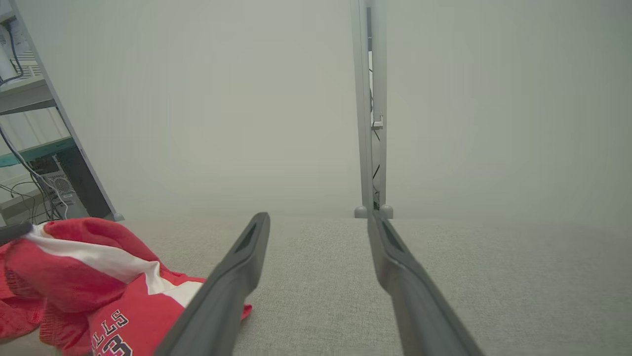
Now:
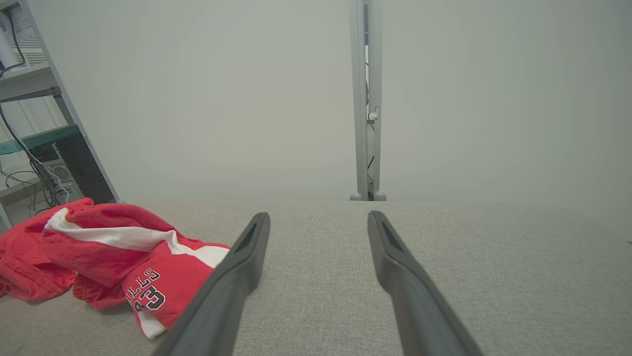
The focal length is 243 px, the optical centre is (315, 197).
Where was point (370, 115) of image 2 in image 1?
[375, 123]
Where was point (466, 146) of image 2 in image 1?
[479, 155]
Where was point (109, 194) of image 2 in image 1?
[105, 206]
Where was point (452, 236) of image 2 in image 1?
[472, 266]
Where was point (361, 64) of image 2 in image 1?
[364, 69]
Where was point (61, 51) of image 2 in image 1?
[55, 62]
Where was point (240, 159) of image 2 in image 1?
[238, 171]
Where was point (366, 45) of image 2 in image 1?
[370, 51]
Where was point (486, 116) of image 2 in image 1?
[500, 124]
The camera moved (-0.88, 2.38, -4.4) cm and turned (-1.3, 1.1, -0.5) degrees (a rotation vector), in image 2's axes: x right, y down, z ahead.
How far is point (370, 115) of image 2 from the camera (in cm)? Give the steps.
In image 1: (375, 123)
Lens distortion: small
Corrected for the turn = (375, 123) rotated by (1.3, -1.1, 0.5) degrees = (371, 118)
Parallax in y = 118 − 115 = 3 px, too small to triangulate
Estimated depth ≈ 68.9 cm
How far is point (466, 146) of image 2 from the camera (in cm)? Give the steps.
In image 1: (479, 155)
Lens distortion: small
Corrected for the turn = (479, 155) rotated by (1.3, -1.1, 0.5) degrees = (473, 151)
Parallax in x = 473 − 466 = 7 px, too small to triangulate
Estimated depth ≈ 66.7 cm
